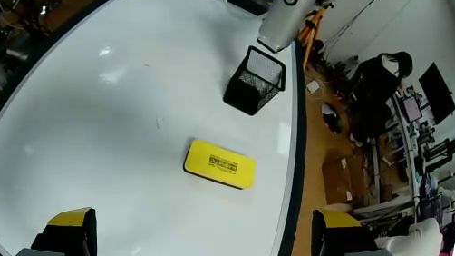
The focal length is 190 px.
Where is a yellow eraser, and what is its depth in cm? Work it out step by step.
Pixel: (220, 165)
Edges: (187, 153), (253, 176)
Size in pixels = √((253 - 187)² + (176 - 153)²) = 70 px
Actual size ≈ 11.0 cm
Distance from the camera = focal length × actual size / size in pixels = 190 × 11.0 / 70 = 29.9 cm
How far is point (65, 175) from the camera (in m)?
0.23
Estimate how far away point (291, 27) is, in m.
0.21
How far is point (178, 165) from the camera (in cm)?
28.8
